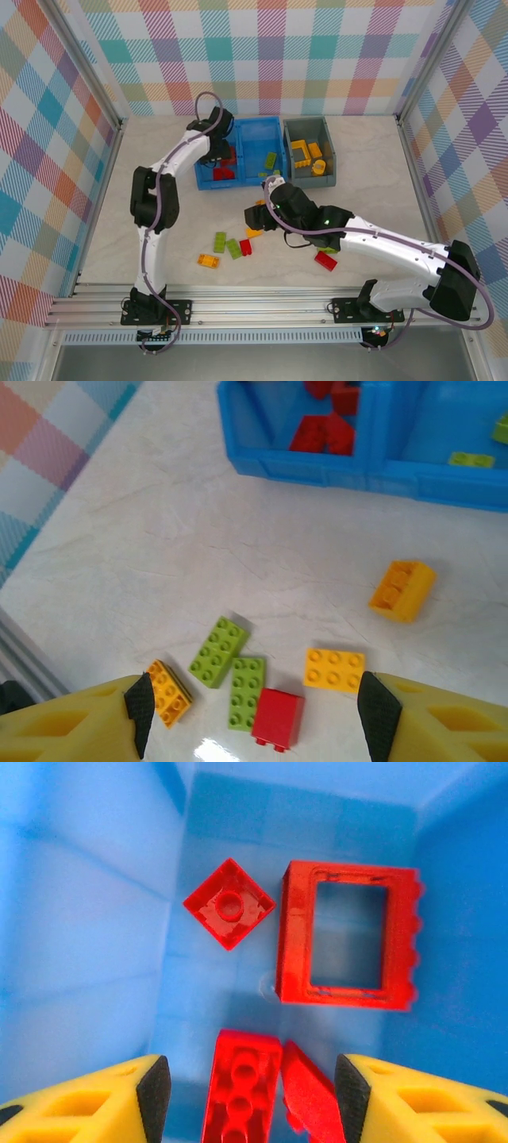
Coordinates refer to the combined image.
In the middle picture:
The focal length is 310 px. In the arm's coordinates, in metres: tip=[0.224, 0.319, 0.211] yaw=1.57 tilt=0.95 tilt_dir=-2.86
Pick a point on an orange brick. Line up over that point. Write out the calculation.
Orange brick: pixel (167, 693)
Where the gripper would land: (340, 707)
Gap right in the picture ~ -0.161 m
Gap up in the picture ~ 0.016 m
Picture right, in the arm's axes = (cos(yaw), sin(yaw)) = (cos(1.57), sin(1.57)) = (0.001, 1.000)
Picture up, in the arm's axes = (-sin(yaw), cos(yaw)) = (-1.000, 0.001)
Move = gap right * picture right + gap up * picture up = -0.161 * (0.001, 1.000) + 0.016 * (-1.000, 0.001) = (-0.016, -0.161) m
New position = tip + move = (0.224, 0.319) + (-0.016, -0.161) = (0.208, 0.158) m
Distance to move = sqrt((-0.016)**2 + (-0.161)**2) = 0.162 m
Lined up already (within 0.02 m)? 0.162 >= 0.02, so no
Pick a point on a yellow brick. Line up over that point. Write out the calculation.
Yellow brick: pixel (333, 669)
Where the gripper would land: (340, 707)
Gap right in the picture ~ 0.001 m
Gap up in the picture ~ 0.029 m
Picture right, in the arm's axes = (cos(yaw), sin(yaw)) = (cos(1.57), sin(1.57)) = (0.001, 1.000)
Picture up, in the arm's axes = (-sin(yaw), cos(yaw)) = (-1.000, 0.001)
Move = gap right * picture right + gap up * picture up = 0.001 * (0.001, 1.000) + 0.029 * (-1.000, 0.001) = (-0.029, 0.001) m
New position = tip + move = (0.224, 0.319) + (-0.029, 0.001) = (0.195, 0.320) m
Distance to move = sqrt((-0.029)**2 + 0.001**2) = 0.029 m
Lined up already (within 0.02 m)? 0.029 >= 0.02, so no
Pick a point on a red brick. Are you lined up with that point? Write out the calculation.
Red brick: pixel (278, 720)
Where the gripper would land: (340, 707)
Gap right in the picture ~ -0.045 m
Gap up in the picture ~ -0.009 m
Picture right, in the arm's axes = (cos(yaw), sin(yaw)) = (cos(1.57), sin(1.57)) = (0.001, 1.000)
Picture up, in the arm's axes = (-sin(yaw), cos(yaw)) = (-1.000, 0.001)
Move = gap right * picture right + gap up * picture up = -0.045 * (0.001, 1.000) + (-0.009) * (-1.000, 0.001) = (0.009, -0.045) m
New position = tip + move = (0.224, 0.319) + (0.009, -0.045) = (0.233, 0.274) m
Distance to move = sqrt(0.009**2 + (-0.045)**2) = 0.046 m
Lined up (within 0.02 m)? 0.046 >= 0.02, so no
